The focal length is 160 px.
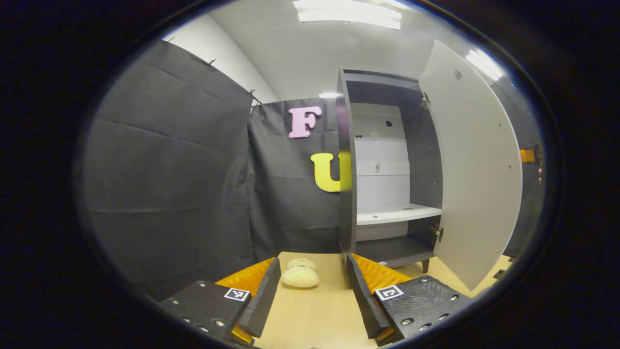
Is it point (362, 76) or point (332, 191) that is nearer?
point (362, 76)

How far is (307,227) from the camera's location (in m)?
1.028

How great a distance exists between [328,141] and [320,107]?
408mm

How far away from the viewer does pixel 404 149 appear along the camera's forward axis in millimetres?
726

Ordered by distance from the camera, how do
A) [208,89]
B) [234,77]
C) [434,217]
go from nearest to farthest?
[434,217] < [208,89] < [234,77]

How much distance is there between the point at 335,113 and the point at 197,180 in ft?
3.941

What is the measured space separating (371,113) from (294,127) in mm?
684

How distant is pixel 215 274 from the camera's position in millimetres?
632

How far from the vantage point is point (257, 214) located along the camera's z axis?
3.481 ft

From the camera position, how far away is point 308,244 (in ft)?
3.304

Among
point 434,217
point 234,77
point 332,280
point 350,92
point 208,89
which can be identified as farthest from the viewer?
point 234,77

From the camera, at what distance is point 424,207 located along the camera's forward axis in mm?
532

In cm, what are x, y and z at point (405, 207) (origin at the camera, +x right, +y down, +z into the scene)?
(43.8, 16.1, 59.0)

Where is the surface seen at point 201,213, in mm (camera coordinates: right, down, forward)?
(-592, 230, 687)

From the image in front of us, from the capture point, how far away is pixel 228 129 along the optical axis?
3.239ft

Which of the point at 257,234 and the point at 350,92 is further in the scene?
the point at 257,234

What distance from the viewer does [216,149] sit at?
86.3 cm

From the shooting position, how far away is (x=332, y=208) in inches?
41.40

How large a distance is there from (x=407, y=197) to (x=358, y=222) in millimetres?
443

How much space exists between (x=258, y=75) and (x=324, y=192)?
2.395 metres

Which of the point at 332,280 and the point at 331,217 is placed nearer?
the point at 332,280

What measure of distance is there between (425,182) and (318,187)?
0.708m

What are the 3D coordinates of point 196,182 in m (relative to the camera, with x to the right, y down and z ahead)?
(-0.615, 0.038, 0.692)
